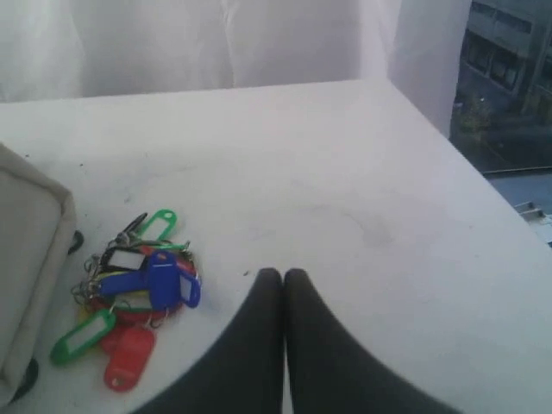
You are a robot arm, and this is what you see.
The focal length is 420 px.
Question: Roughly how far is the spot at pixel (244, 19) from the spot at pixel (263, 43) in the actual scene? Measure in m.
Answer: 0.051m

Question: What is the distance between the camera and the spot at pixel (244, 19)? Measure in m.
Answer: 0.722m

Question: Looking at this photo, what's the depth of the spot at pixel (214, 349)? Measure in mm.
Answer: 79mm

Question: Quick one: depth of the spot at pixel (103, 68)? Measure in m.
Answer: 0.749m

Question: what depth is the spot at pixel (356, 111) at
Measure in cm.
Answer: 63.3cm

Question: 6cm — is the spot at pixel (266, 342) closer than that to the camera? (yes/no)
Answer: no

